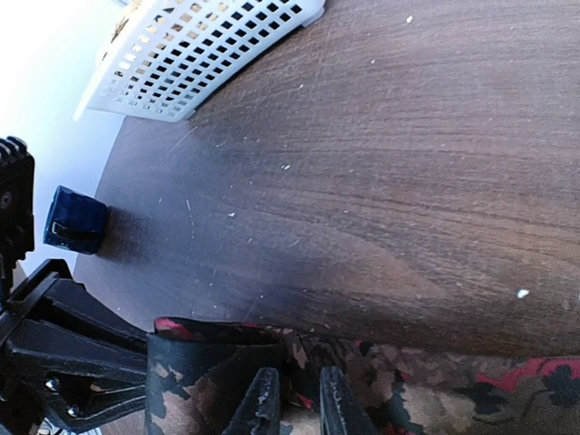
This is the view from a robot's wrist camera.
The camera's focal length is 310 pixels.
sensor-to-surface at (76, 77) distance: 19 inches
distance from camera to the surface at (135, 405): 4 inches
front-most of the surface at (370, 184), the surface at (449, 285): the surface at (449, 285)
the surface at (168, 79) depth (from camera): 9 inches
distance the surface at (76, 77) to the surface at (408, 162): 27 inches
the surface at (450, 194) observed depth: 4 inches
